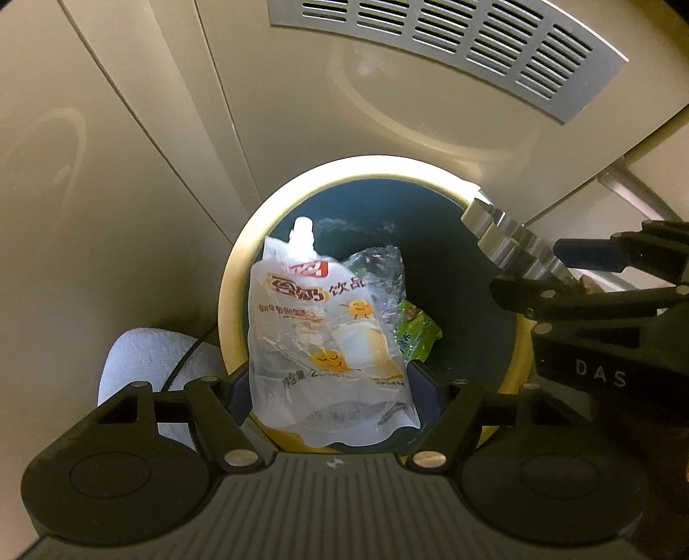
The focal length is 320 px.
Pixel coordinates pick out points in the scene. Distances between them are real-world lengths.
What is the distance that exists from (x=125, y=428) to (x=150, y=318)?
1.024 feet

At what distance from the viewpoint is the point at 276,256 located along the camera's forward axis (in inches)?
6.52

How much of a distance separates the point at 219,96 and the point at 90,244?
0.574ft

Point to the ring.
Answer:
[508, 250]

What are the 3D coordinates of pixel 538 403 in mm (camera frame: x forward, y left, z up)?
(81, -59, -34)

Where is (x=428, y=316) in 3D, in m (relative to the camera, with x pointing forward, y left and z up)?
(0.424, -0.116, -0.035)

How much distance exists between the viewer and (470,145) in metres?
0.246

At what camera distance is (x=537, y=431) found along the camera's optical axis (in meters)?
0.063

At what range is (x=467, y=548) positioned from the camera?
35 millimetres

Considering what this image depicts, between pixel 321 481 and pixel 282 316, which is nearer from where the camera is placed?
pixel 321 481

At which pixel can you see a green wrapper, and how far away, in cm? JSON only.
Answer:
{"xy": [413, 331], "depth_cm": 42.0}

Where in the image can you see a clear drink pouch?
(327, 344)

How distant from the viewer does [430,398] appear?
0.358 ft

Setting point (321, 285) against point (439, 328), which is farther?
point (439, 328)

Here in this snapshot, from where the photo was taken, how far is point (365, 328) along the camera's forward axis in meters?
0.145

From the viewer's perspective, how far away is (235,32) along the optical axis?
0.567ft

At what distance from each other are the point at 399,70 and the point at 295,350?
7.80 inches

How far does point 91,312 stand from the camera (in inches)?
8.68

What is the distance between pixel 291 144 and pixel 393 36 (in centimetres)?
17.5

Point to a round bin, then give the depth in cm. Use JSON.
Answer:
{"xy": [232, 301], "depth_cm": 21.2}

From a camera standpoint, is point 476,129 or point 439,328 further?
point 439,328
